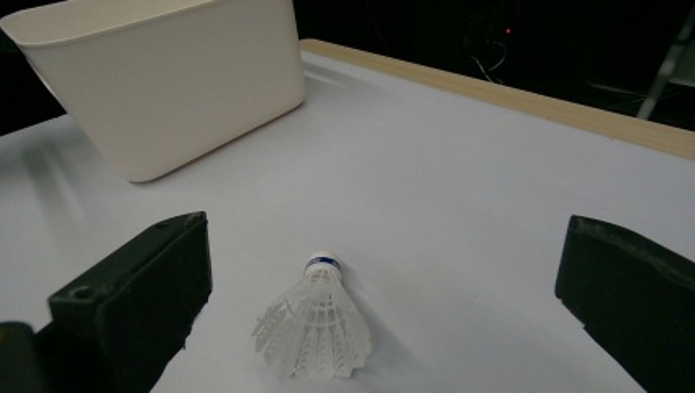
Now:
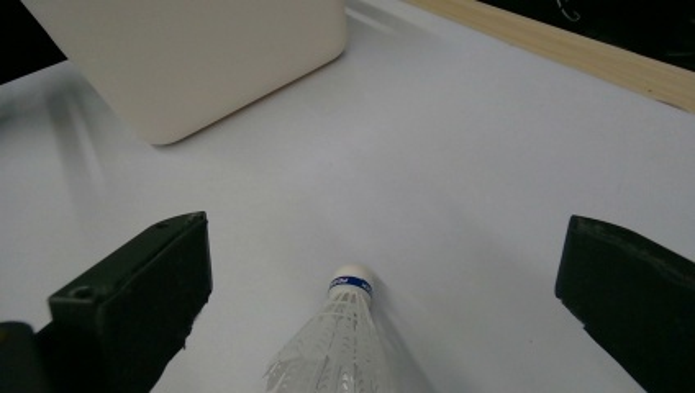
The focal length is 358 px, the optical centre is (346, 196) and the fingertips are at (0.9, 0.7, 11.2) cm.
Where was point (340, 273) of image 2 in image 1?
[314, 256]
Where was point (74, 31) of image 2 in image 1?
[76, 84]
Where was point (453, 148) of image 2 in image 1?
[404, 166]
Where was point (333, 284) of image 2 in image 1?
[308, 265]
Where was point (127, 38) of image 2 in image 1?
[120, 86]
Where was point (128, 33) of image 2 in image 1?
[122, 83]
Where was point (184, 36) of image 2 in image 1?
[168, 85]
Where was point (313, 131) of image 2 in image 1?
[282, 162]
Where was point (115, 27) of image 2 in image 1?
[111, 77]
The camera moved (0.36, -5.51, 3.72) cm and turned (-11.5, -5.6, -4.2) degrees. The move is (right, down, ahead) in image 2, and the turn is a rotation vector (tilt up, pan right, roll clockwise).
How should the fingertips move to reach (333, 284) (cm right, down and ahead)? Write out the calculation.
In image 1: (308, 265)
Lens distortion: small
Without the rotation = (308, 265) rotated by (11.5, 5.6, 4.2) degrees = (341, 191)
Disparity in y = 191 - 284 = -93 px
Pixels from centre = 191 - 196 = -5 px
Depth = (focal length * move down - pixels from centre * move ahead) / disparity = (358 * (-5.51) - (-5) * 3.72) / (-93) = (-1972.58 - (-18.6)) / (-93) = -1953.98 / (-93) = 21.0 cm
Right of the camera = (x - centre x) * depth / focal length = (333 - 346) * 21.0 / 358 = -0.8 cm
Down from the camera = (y - centre y) * depth / focal length = (284 - 196) * 21.0 / 358 = 5.2 cm
Offset = (right, down, depth) - fingertips = (-0.8, 5.2, 21.0) - (0.9, 0.7, 11.2) = (-1.7, 4.5, 9.8) cm
If I closed now, would that point be between the fingertips? no
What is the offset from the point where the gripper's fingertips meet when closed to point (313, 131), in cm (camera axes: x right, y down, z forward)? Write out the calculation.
In image 1: (282, 162)
Lens distortion: small
Without the rotation = (282, 162) rotated by (11.5, 5.6, 4.2) degrees = (321, 84)
Disparity in y = 84 - 131 = -47 px
Pixels from centre = 84 - 196 = -112 px
Depth = (focal length * move down - pixels from centre * move ahead) / disparity = (358 * (-5.51) - (-112) * 3.72) / (-47) = (-1972.58 - (-416.64)) / (-47) = -1555.94 / (-47) = 33.1 cm
Right of the camera = (x - centre x) * depth / focal length = (313 - 346) * 33.1 / 358 = -3.1 cm
Down from the camera = (y - centre y) * depth / focal length = (131 - 196) * 33.1 / 358 = -6.0 cm
Offset = (right, down, depth) - fingertips = (-3.1, -6.0, 33.1) - (0.9, 0.7, 11.2) = (-4.0, -6.7, 21.9) cm
If I closed now, would that point be between the fingertips? no
